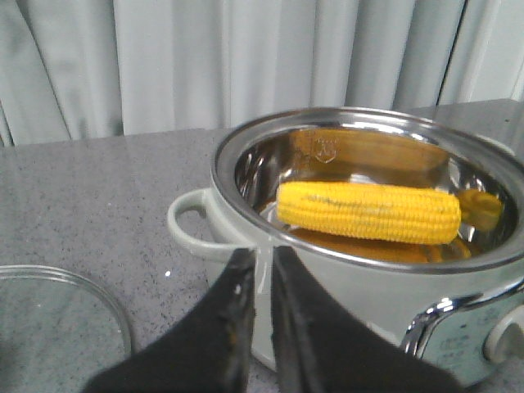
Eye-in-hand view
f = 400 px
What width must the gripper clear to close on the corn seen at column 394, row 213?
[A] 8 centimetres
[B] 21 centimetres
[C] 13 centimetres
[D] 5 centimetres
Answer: [D]
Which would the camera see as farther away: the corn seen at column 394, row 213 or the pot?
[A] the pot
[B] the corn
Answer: [B]
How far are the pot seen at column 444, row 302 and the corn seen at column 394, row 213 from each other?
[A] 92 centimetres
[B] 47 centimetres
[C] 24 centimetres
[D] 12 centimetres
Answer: [D]
